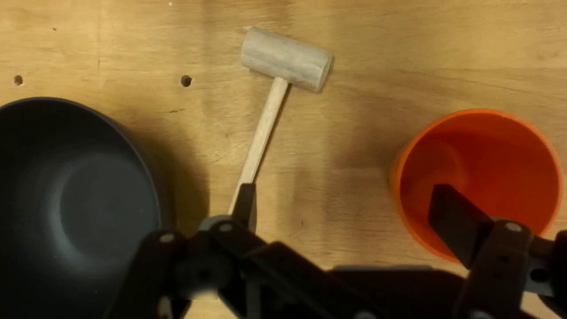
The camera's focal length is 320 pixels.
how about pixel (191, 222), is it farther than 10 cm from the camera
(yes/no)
yes
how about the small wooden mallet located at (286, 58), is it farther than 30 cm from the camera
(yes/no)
no
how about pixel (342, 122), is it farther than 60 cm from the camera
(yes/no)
no
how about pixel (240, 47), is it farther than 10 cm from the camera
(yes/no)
yes
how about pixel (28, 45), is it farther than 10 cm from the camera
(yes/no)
yes
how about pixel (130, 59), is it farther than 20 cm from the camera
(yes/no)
yes
